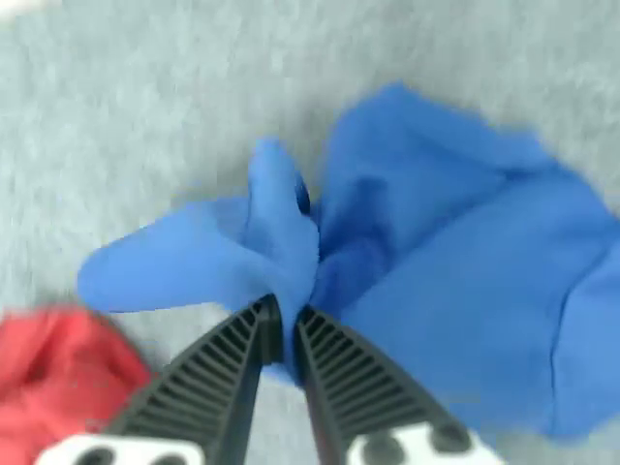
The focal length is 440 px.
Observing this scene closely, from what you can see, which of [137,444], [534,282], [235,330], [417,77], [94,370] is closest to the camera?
[137,444]

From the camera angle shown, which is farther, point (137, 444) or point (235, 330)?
point (235, 330)

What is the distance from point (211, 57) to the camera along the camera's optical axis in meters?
0.29

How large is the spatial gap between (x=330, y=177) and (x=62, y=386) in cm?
18.0

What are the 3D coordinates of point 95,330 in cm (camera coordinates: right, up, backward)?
(-13.1, -6.0, -27.0)

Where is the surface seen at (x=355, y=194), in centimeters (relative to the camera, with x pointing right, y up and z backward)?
(2.5, 2.1, -23.2)

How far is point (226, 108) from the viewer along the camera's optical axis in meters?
0.29

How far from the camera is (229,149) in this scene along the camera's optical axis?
284 millimetres

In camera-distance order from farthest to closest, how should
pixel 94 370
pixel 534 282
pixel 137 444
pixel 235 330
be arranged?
pixel 94 370, pixel 534 282, pixel 235 330, pixel 137 444

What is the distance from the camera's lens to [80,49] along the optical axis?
30.1cm

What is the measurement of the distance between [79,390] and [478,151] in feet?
0.82

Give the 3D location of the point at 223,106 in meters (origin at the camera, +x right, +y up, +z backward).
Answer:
(-0.056, 0.084, -0.288)

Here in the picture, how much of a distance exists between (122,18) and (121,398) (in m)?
0.25

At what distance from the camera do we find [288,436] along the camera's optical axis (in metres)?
0.27

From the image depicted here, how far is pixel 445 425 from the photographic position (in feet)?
0.26

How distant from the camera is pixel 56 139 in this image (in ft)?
0.97

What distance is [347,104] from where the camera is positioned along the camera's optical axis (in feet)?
0.92

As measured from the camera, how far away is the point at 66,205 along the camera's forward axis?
0.29 m

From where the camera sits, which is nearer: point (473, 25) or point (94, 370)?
point (94, 370)

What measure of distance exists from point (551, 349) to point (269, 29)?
0.833 feet

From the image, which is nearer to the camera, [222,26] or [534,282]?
[534,282]

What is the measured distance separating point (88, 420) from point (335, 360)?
7.11 inches

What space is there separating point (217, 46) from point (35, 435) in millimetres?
248
